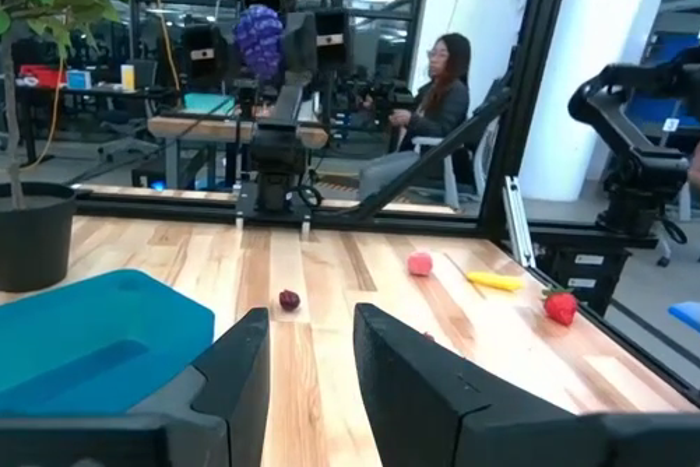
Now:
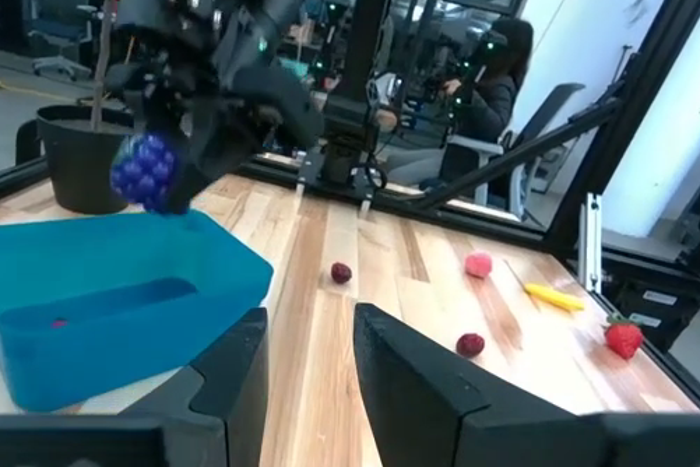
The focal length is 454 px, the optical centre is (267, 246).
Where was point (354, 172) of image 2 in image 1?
[289, 197]
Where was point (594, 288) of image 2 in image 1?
[529, 264]
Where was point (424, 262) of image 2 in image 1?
[369, 271]
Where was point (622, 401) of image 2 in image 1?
[570, 367]
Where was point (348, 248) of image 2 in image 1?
[294, 272]
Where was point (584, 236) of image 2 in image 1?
[511, 217]
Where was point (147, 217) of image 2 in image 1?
[83, 286]
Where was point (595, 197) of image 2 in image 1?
[513, 179]
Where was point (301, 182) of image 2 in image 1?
[239, 216]
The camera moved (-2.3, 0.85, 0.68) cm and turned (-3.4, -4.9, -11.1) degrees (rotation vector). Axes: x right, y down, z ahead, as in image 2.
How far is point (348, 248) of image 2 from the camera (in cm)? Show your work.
In image 1: (294, 272)
Lens distortion: small
Without the rotation = (294, 272) rotated by (3.4, 4.9, 11.1) degrees = (330, 254)
Shift in x = 330 - 348 = -18 px
Pixels from centre = 330 - 267 = 63 px
Depth = (focal length * move right - pixels from centre * move ahead) / shift = (454 * (-2.3) - 63 * 0.68) / (-18) = (-1044.2 - 42.84) / (-18) = -1087.04 / (-18) = 60.4 cm
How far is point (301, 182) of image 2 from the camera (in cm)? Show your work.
In image 1: (239, 216)
Lens distortion: small
Without the rotation = (239, 216) rotated by (3.4, 4.9, 11.1) degrees = (287, 188)
Shift in x = 287 - 301 = -14 px
Pixels from centre = 287 - 267 = 20 px
Depth = (focal length * move right - pixels from centre * move ahead) / shift = (454 * (-2.3) - 20 * 0.68) / (-14) = (-1044.2 - 13.6) / (-14) = -1057.8 / (-14) = 75.6 cm
